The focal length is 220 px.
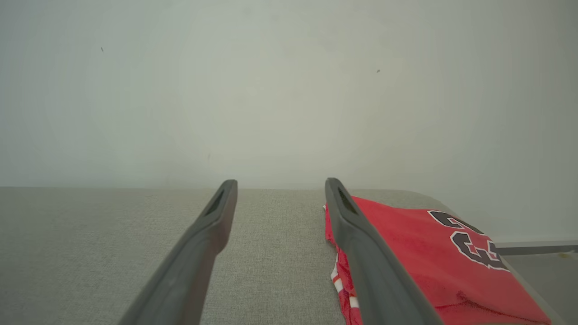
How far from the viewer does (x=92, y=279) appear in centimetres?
22.9

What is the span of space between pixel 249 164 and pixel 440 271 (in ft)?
1.392

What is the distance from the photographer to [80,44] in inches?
17.12

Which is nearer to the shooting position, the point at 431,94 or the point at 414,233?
the point at 414,233

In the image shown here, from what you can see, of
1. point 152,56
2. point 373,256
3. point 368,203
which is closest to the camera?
point 373,256

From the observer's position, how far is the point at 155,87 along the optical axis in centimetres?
47.0

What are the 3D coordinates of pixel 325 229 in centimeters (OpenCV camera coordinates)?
(5.3, 9.6, 31.3)

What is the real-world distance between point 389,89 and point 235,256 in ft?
1.417

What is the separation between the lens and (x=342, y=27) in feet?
1.366

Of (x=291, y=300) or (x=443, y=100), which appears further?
(x=443, y=100)

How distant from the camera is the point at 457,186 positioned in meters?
0.560

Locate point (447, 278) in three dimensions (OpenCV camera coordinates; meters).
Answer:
(0.159, 0.117, 0.215)

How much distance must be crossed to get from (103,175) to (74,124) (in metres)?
0.139

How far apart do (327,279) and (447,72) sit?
469 mm

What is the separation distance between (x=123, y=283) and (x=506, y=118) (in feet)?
2.458

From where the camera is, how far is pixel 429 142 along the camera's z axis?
0.513m

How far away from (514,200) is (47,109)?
3.939 ft

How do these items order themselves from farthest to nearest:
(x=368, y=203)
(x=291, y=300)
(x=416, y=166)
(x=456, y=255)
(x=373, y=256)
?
(x=416, y=166)
(x=368, y=203)
(x=456, y=255)
(x=291, y=300)
(x=373, y=256)

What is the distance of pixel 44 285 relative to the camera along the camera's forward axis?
0.714ft

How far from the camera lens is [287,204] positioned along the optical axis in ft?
1.221

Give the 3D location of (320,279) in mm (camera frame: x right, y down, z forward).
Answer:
(36, 129, 241)

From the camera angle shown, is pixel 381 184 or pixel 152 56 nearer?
pixel 152 56

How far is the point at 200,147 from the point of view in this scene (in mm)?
530
